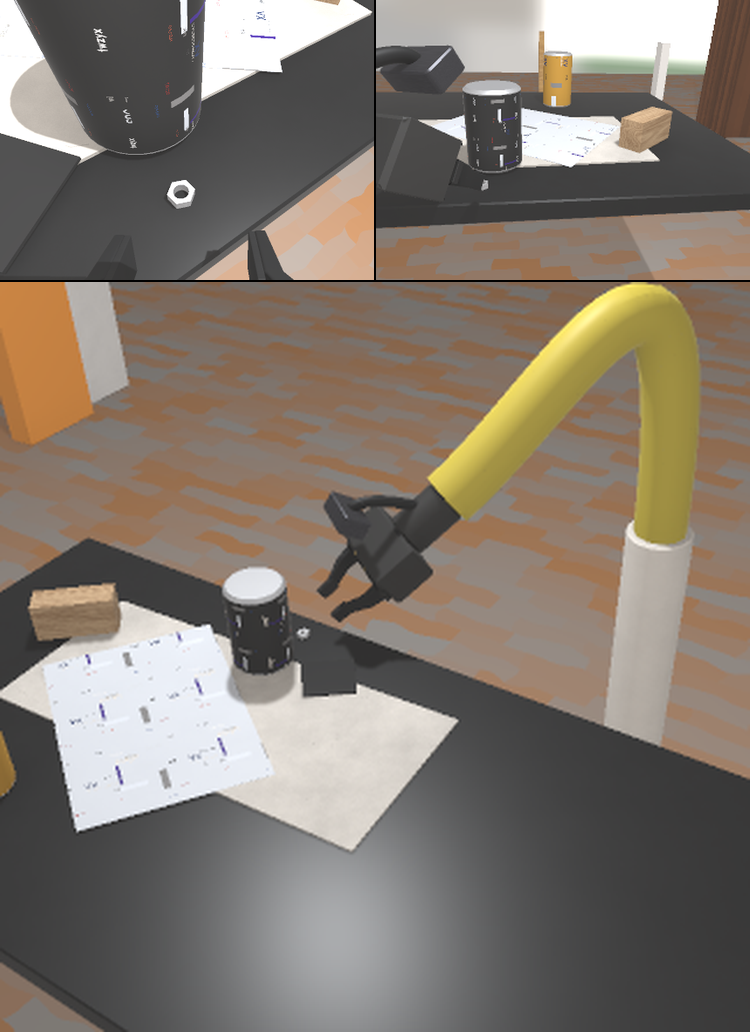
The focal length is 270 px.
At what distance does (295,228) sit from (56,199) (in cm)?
76.2

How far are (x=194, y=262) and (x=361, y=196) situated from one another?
35.33 inches

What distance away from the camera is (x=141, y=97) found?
0.405ft

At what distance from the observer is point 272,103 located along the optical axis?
0.19 meters

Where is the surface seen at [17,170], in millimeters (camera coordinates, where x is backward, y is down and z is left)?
(-155, 17, 88)

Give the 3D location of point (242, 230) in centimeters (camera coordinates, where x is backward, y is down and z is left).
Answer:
(-13.8, 4.7, -2.9)

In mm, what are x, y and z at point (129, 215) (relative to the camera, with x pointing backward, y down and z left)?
(-144, 39, 29)

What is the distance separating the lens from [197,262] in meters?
0.13

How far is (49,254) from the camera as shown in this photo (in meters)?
0.13

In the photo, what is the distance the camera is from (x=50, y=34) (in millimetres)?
105

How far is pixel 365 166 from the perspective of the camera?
0.88 meters

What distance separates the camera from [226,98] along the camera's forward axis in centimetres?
19.3

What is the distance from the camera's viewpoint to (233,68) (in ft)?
0.68

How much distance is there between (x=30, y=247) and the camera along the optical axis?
136mm
